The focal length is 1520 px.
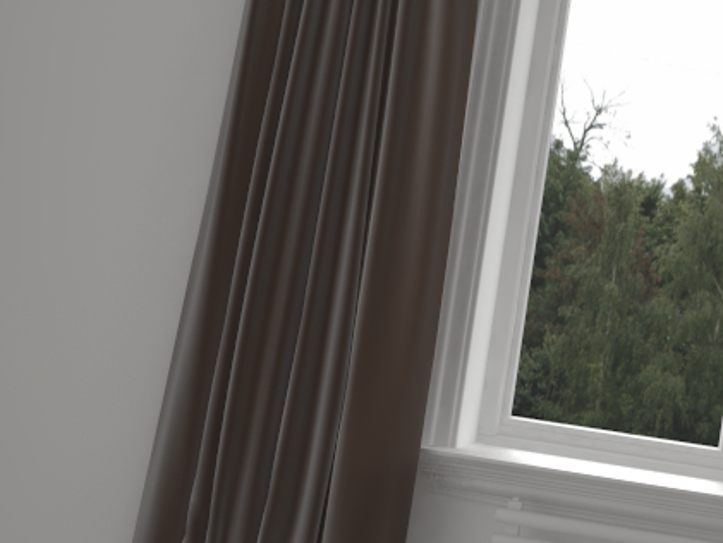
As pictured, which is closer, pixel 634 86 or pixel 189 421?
pixel 189 421

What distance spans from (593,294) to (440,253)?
541 mm

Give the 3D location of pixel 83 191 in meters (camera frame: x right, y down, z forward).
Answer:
(-0.56, -0.16, 3.13)

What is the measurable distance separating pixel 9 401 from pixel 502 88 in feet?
3.86

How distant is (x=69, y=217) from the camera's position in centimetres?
314

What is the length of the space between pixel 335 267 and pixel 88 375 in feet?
1.92

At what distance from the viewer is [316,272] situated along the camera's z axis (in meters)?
2.87

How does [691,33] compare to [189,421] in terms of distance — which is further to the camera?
[691,33]

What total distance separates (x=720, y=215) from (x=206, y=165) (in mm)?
1086

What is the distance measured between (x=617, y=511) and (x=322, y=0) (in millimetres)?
1121

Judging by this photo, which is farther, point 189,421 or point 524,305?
point 524,305

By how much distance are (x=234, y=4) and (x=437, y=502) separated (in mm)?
1074

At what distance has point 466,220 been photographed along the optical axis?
9.79ft

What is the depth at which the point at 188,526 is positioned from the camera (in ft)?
9.59

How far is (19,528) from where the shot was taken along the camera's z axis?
3113 millimetres

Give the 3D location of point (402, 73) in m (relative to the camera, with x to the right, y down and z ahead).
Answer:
(0.08, -0.37, 2.87)

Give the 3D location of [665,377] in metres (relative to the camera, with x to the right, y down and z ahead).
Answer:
(0.65, 0.22, 3.21)

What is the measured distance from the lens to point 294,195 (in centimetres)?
291

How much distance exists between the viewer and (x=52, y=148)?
315 centimetres

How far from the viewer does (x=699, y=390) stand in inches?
126

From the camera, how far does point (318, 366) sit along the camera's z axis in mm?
2880
